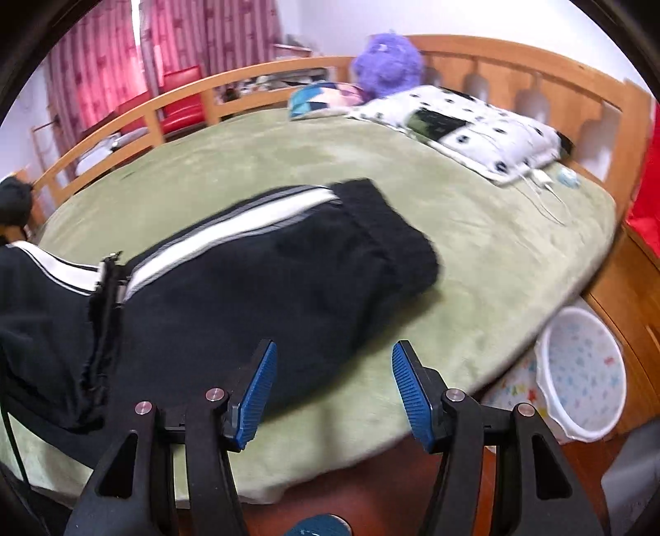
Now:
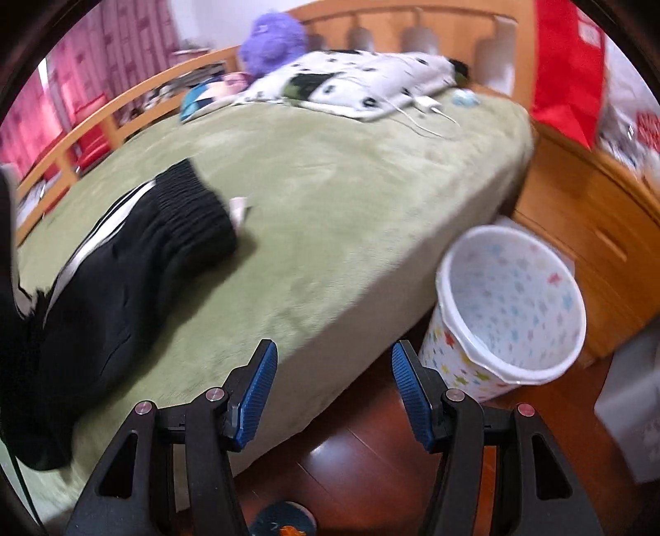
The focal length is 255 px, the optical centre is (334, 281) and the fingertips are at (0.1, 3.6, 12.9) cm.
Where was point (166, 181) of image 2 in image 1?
[354, 199]
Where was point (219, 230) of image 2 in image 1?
[433, 278]
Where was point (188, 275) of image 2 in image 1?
[392, 311]
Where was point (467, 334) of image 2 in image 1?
[554, 394]
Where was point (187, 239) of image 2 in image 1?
[409, 279]
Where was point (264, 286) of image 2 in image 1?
[454, 336]
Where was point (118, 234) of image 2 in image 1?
[281, 233]
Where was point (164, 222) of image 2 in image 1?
[383, 252]
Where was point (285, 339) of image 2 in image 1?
[461, 382]
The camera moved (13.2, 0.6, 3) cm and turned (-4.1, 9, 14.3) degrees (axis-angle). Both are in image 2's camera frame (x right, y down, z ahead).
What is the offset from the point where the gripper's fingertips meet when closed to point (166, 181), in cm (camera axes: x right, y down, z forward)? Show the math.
Same point in image 1: (354, 199)
Lens distortion: too large to triangulate
Estimated depth: about 19.8 cm
Right of the camera: about -16.8 cm
Down from the camera: about -10.0 cm
From the fingertips = (right, down, depth) - fingertips = (-16.8, -10.0, 19.8) - (0.1, 3.6, 12.9) = (-16.9, -13.6, 6.9) cm
Between the fingers? no
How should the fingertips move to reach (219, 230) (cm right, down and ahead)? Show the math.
Same point in image 1: (433, 278)
Lens distortion: too large to triangulate
Estimated depth: about 17.8 cm
Right of the camera: about -8.8 cm
Down from the camera: about -3.9 cm
From the fingertips = (right, down, depth) - fingertips = (-8.8, -3.9, 17.8) - (0.1, 3.6, 12.9) = (-8.9, -7.5, 4.9) cm
Between the fingers? no
